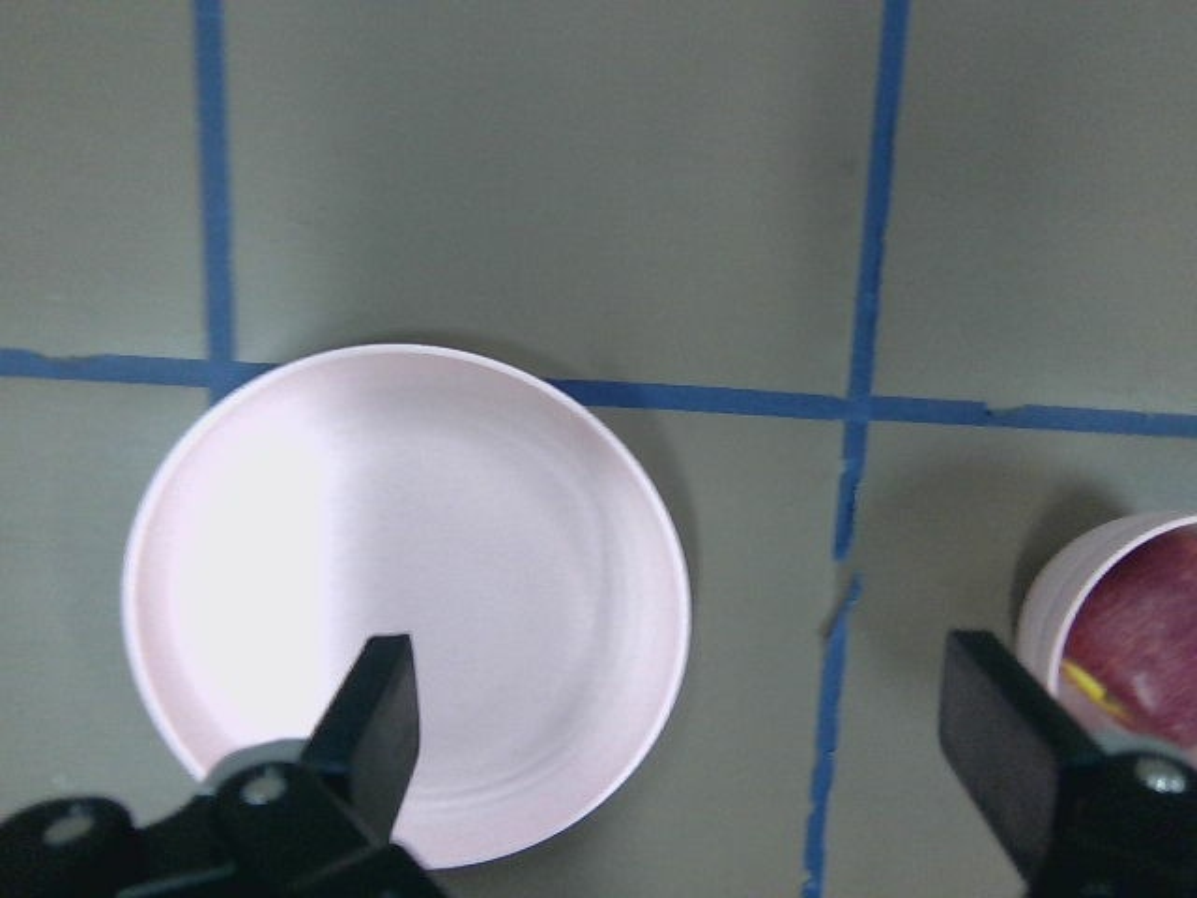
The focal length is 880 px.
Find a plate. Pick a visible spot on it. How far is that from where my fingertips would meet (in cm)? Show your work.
Where the fingertips would meet: pixel (676, 658), depth ≈ 15.9 cm
Plate: pixel (421, 491), depth ≈ 32.8 cm
Forward = object depth - fingertip depth = 32.8 - 15.9 = 16.9 cm
Right of the fingertips ≈ -8.3 cm
Down from the fingertips ≈ -2.2 cm
Total distance = √(forward² + right² + down²) = √(16.9² + (-8.3)² + (-2.2)²) = 19.0 cm
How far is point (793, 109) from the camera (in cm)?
32.4
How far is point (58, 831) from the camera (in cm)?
9.0
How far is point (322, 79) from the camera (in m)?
0.304
